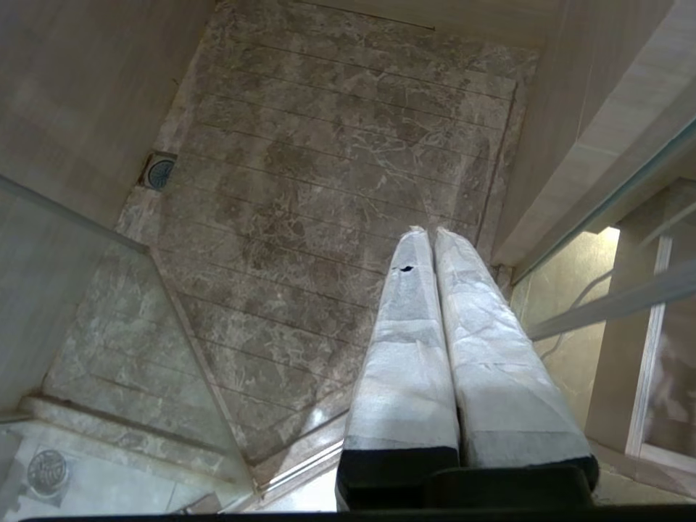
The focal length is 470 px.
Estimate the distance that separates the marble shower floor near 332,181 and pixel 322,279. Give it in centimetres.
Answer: approximately 21.5 cm
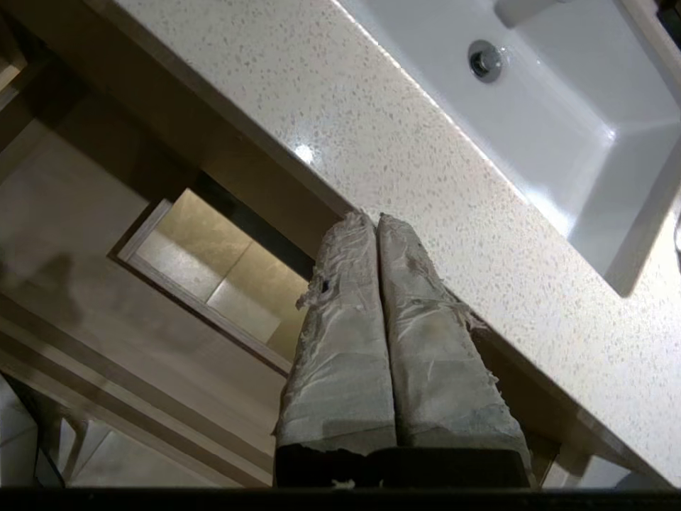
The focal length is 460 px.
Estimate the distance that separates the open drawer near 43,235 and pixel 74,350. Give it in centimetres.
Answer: approximately 19.0 cm
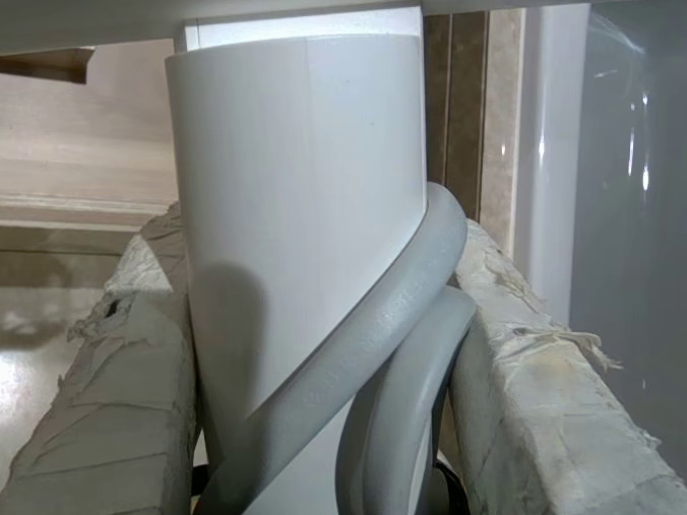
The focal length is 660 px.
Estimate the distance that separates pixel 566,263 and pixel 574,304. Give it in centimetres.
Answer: approximately 4.0 cm
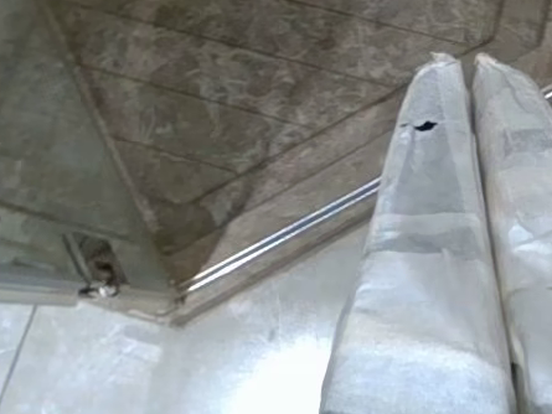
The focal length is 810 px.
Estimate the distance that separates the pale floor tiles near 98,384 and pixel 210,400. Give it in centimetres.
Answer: approximately 13.0 cm
